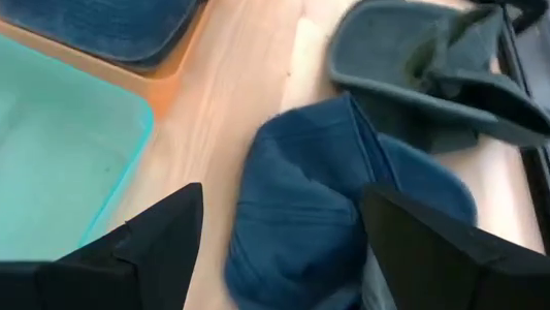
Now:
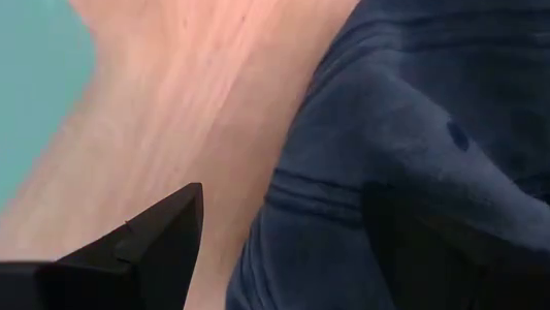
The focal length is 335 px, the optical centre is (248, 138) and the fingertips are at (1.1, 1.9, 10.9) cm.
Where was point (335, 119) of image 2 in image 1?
[260, 177]
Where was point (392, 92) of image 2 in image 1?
[278, 164]
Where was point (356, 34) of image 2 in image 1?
[258, 143]
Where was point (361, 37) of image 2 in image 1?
[261, 144]
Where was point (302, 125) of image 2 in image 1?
[246, 183]
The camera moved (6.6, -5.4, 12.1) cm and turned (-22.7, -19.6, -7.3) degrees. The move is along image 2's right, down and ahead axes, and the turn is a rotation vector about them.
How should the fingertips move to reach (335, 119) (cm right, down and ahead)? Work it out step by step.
In image 1: (260, 177)
Lens distortion: small
Corrected for the turn = (260, 177) rotated by (22.7, 19.6, 7.3) degrees = (388, 48)
Shift in y = 48 - 119 = -71 px
Pixels from centre = 48 - 138 = -90 px
Depth = (focal length * move down - pixels from centre * move ahead) / shift = (335 * (-5.4) - (-90) * 12.1) / (-71) = (-1809 - (-1089)) / (-71) = -720 / (-71) = 10.1 cm
Right of the camera = (x - centre x) * depth / focal length = (335 - 248) * 10.1 / 335 = 2.6 cm
Down from the camera = (y - centre y) * depth / focal length = (119 - 138) * 10.1 / 335 = -0.6 cm
From the fingertips = (right, down, depth) - fingertips = (2.6, -0.6, 10.1) - (1.1, 1.9, 10.9) = (1.5, -2.5, -0.8) cm
Between the fingers? no
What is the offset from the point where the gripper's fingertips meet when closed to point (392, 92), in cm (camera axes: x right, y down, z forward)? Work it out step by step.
In image 1: (278, 164)
Lens distortion: small
Corrected for the turn = (278, 164) rotated by (22.7, 19.6, 7.3) degrees = (413, 35)
Shift in y = 35 - 92 = -57 px
Pixels from centre = 35 - 138 = -103 px
Depth = (focal length * move down - pixels from centre * move ahead) / shift = (335 * (-5.4) - (-103) * 12.1) / (-57) = (-1809 - (-1246.3)) / (-57) = -562.7 / (-57) = 9.9 cm
Right of the camera = (x - centre x) * depth / focal length = (392 - 248) * 9.9 / 335 = 4.3 cm
Down from the camera = (y - centre y) * depth / focal length = (92 - 138) * 9.9 / 335 = -1.4 cm
From the fingertips = (right, down, depth) - fingertips = (4.3, -1.4, 9.9) - (1.1, 1.9, 10.9) = (3.2, -3.3, -1.0) cm
Between the fingers? no
